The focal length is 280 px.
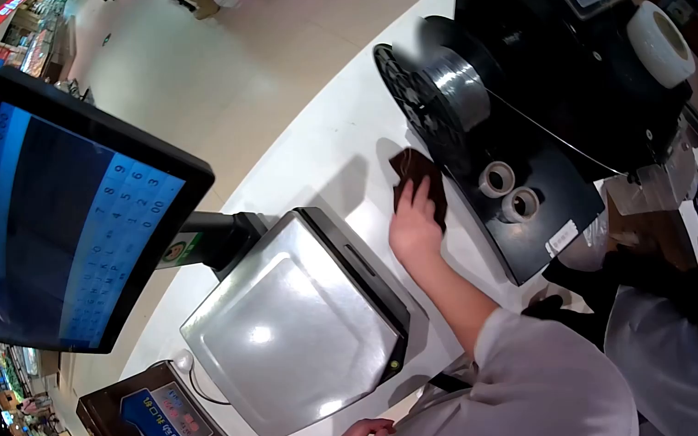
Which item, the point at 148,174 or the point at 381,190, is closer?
the point at 148,174

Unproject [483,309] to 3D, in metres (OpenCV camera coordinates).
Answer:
(0.205, 0.136, 0.378)

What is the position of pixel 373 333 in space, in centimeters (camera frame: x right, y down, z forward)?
(3.5, 16.0, 36.9)

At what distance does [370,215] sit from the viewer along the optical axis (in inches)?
21.37

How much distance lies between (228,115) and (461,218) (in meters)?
1.826

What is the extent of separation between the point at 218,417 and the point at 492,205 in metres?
0.888

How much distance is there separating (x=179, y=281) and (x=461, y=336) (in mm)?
714

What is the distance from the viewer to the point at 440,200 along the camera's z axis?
1.657 ft

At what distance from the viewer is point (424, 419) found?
1.167ft

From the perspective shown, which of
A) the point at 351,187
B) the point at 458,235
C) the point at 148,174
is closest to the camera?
the point at 148,174

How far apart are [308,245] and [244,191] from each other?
0.281 metres

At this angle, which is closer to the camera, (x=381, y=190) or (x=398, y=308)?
(x=398, y=308)

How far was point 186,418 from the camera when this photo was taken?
539 millimetres

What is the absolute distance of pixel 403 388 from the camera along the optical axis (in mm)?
505

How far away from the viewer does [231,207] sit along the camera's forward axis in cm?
61.1

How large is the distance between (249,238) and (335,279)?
0.222m

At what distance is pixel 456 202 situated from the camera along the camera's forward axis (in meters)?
0.500

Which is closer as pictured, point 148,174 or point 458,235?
point 148,174

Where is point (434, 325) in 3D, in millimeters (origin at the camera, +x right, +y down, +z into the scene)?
(166, 205, 503)

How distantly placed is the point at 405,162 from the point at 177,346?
78.9 centimetres

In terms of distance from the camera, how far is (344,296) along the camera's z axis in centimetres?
38.9

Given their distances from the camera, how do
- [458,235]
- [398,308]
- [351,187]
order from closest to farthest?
1. [398,308]
2. [458,235]
3. [351,187]

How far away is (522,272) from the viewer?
16.34 inches
